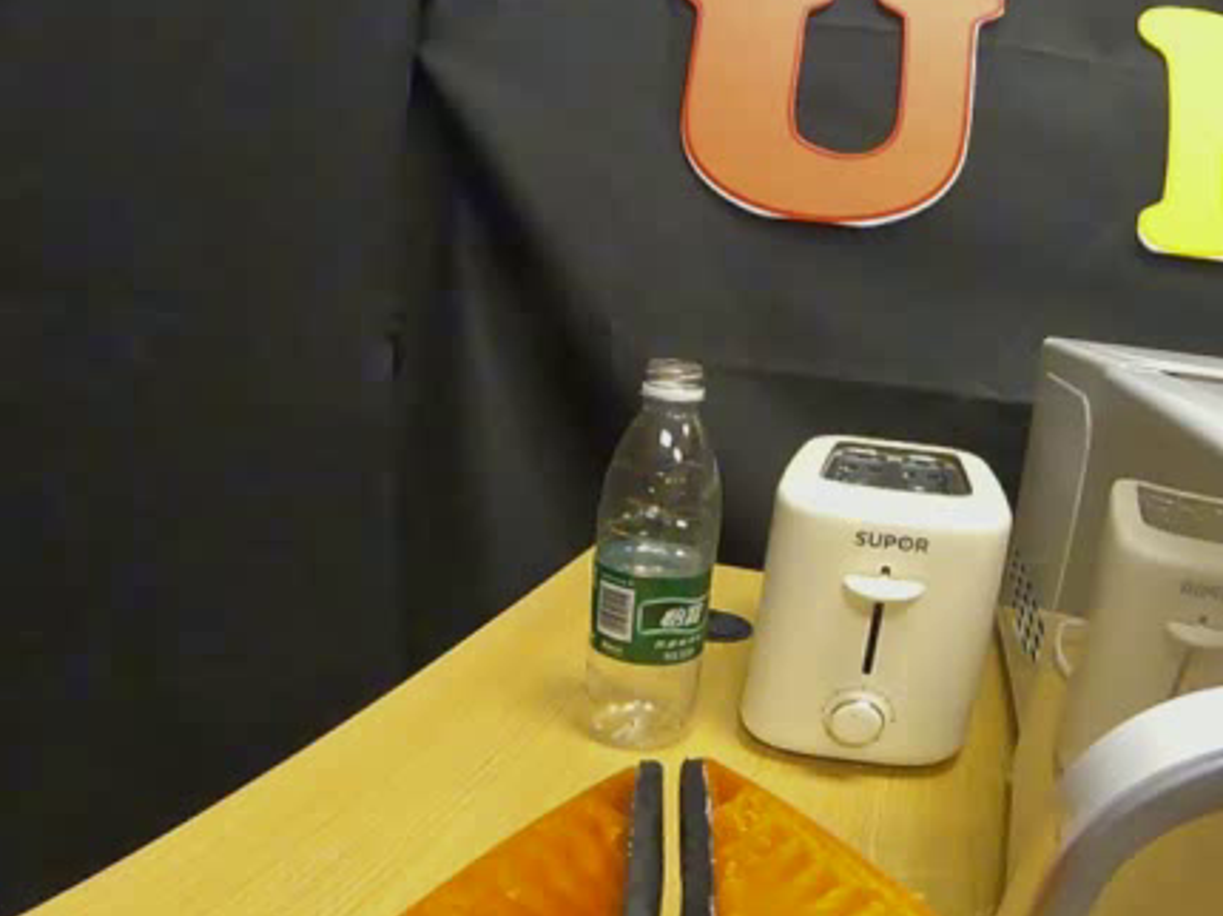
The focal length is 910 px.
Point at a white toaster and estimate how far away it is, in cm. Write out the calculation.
Position in the image: (883, 547)
Endpoints: (763, 582), (991, 619)
Apparent span = √((991 − 763)² + (619 − 582)²) = 231 px
Real span ≈ 10.8 cm
Depth = focal length × real span / apparent span = 910 × 10.8 / 231 = 42.5 cm
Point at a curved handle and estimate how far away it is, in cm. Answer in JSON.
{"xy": [1213, 752], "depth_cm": 9.2}
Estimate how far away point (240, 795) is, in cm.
29.3
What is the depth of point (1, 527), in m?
0.492
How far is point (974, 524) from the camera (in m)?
0.391
